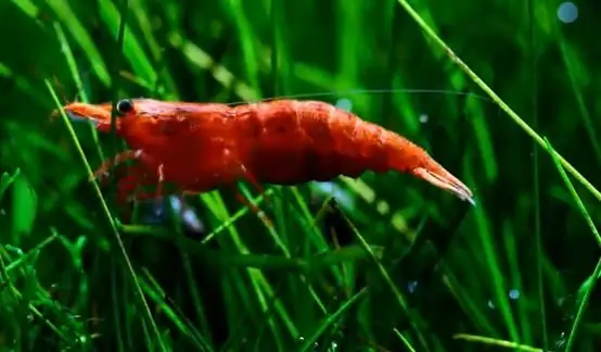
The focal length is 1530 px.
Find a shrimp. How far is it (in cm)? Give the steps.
Location: (255, 145)
Opposite edges: (66, 112), (470, 190)
Size in the image = sqrt((470 - 66)^2 + (190 - 112)^2) = 411 px
True size: about 2.4 cm
Depth = focal length * true size / size in the image = 1530 * 2.4 / 411 = 8.9 cm
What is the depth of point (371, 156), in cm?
8.9
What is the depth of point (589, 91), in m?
0.113
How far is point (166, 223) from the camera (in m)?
0.095
